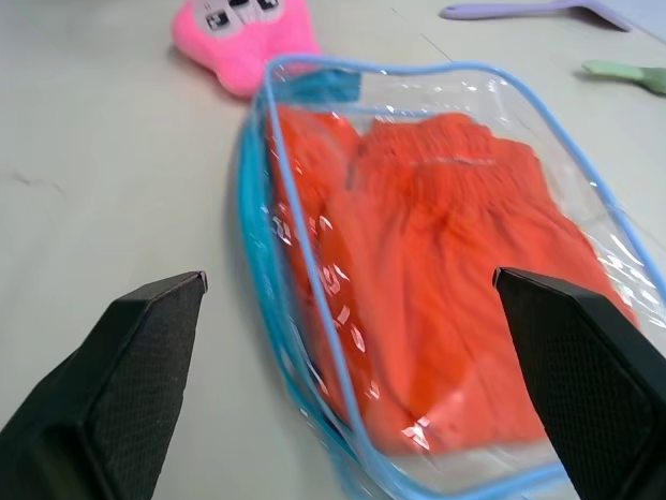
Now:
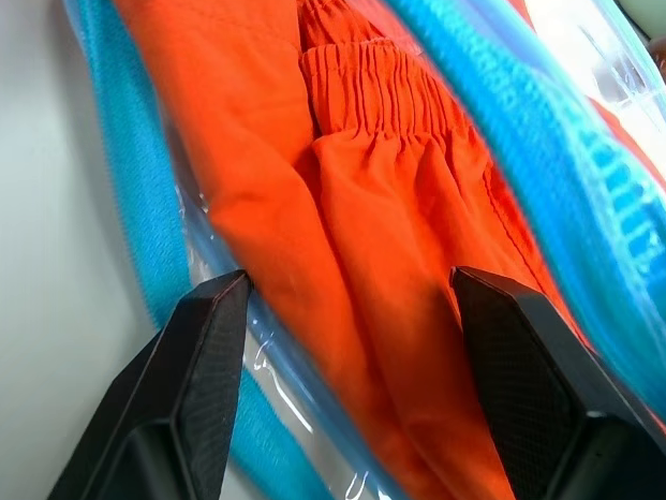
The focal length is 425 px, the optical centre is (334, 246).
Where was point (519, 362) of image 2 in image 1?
on the gripper
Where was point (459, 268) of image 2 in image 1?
on the gripper
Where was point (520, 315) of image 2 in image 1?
on the gripper
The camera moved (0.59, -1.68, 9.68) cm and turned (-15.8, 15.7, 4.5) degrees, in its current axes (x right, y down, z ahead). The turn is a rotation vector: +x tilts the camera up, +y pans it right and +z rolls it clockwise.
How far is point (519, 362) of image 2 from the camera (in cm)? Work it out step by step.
Match in image 1: it moves with the camera, so can't triangulate
Depth by eye ~ 7.0 cm
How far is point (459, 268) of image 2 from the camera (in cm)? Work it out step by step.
Match in image 1: it moves with the camera, so can't triangulate
Depth by eye ~ 9.4 cm
